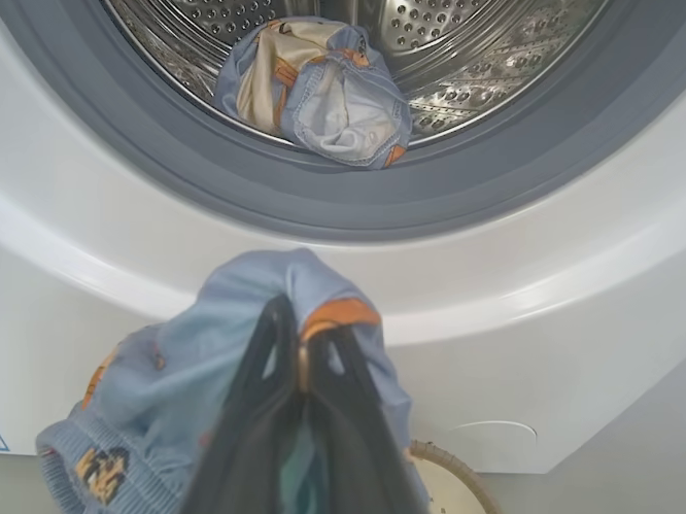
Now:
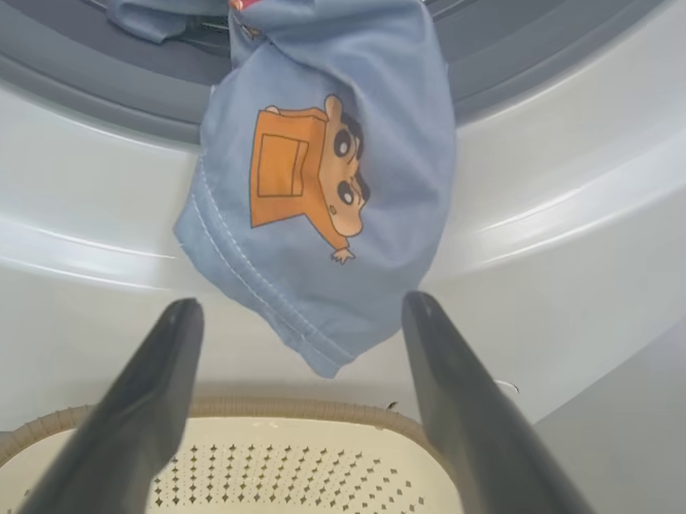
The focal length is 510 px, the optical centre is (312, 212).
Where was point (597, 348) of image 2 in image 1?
[593, 401]
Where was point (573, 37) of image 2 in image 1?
[549, 173]
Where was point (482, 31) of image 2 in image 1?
[488, 164]
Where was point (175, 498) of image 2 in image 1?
out of view
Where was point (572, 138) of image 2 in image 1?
[555, 236]
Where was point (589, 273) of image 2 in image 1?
[577, 336]
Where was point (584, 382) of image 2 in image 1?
[586, 433]
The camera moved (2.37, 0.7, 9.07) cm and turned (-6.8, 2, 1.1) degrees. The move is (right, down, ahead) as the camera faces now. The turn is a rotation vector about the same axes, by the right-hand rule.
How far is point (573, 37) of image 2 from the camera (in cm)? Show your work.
Same point in image 1: (549, 173)
Lens distortion: small
Without the rotation = (549, 173) rotated by (6.8, -2, -1.1) degrees = (530, 108)
Disparity in y = 108 - 37 = 71 px
Pixels from centre = 108 - 212 = -104 px
Depth = (focal length * move down - pixels from centre * move ahead) / disparity = (510 * 0.7 - (-104) * 9.07) / 71 = (357 - (-943.28)) / 71 = 1300.28 / 71 = 18.3 cm
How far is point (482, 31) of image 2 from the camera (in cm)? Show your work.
Same point in image 1: (488, 164)
Lens distortion: small
Without the rotation = (488, 164) rotated by (6.8, -2, -1.1) degrees = (470, 100)
Disparity in y = 100 - 31 = 69 px
Pixels from centre = 100 - 212 = -112 px
Depth = (focal length * move down - pixels from centre * move ahead) / disparity = (510 * 0.7 - (-112) * 9.07) / 69 = (357 - (-1015.84)) / 69 = 1372.84 / 69 = 19.9 cm
